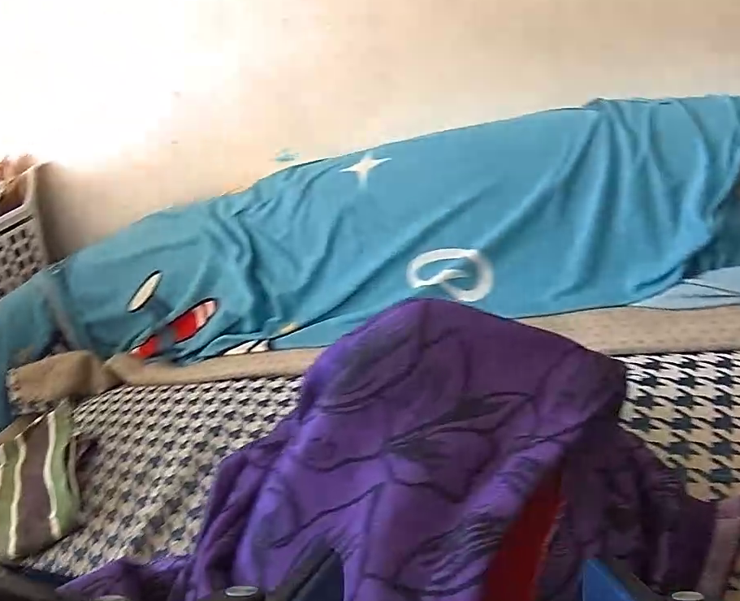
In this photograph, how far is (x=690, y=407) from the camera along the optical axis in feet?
1.06

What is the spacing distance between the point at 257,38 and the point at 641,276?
47.3cm

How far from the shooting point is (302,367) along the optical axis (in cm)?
55.8

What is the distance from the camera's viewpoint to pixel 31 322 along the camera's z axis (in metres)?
0.73

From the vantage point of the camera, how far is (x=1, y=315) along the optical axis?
70.9cm

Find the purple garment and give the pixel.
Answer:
(426, 427)

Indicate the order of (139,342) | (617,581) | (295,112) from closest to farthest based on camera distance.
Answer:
(617,581) < (295,112) < (139,342)

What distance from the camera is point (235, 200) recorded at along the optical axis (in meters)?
0.63

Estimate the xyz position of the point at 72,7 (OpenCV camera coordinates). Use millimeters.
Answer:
(-437, -441, 729)

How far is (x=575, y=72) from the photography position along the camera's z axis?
1.616 feet

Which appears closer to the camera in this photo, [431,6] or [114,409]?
[431,6]

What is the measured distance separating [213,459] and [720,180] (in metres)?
0.44

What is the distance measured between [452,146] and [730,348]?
27.7cm

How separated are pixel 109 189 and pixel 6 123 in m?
0.31

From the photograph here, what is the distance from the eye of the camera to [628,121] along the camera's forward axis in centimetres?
42.2

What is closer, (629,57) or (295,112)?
(629,57)

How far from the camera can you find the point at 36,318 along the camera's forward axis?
740 millimetres

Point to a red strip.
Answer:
(523, 581)

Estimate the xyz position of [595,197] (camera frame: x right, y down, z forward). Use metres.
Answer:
(0.166, -0.082, 0.433)
